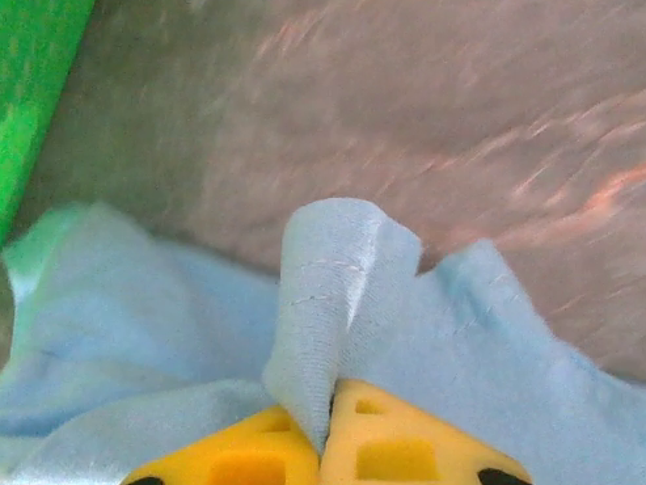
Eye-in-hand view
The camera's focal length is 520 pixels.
<question>farther from camera: the spot at pixel (448, 448) or the spot at pixel (316, 58)?</question>
<answer>spot at pixel (316, 58)</answer>
<question>depth from camera for the spot at pixel (275, 100)
Measure in inches. Number only.</question>
<answer>7.8</answer>
<question>What depth would a depth sensor at the camera report for the spot at pixel (199, 468) in inches? Number only.</question>
<answer>2.7</answer>
